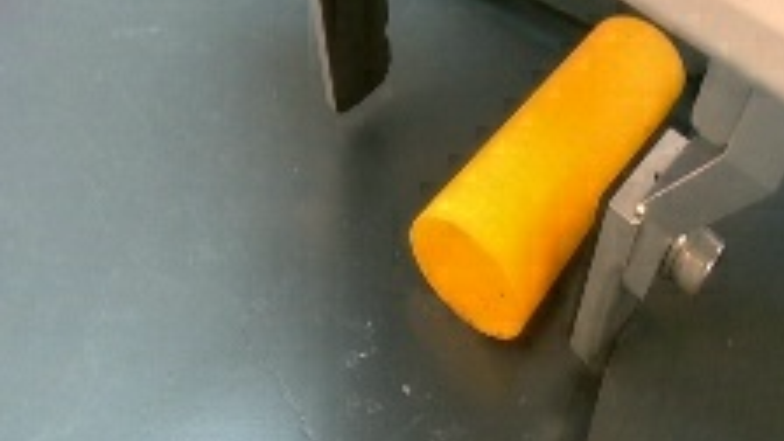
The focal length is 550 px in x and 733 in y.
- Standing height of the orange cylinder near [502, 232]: 2.4 cm
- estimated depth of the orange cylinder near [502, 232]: 12.7 cm
